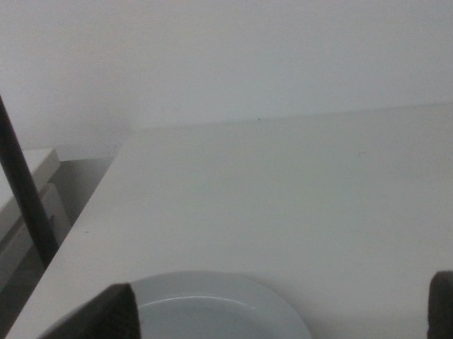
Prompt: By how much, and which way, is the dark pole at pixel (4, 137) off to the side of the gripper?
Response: From here, 0.218 metres left.

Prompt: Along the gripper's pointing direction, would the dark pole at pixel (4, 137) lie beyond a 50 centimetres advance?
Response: no

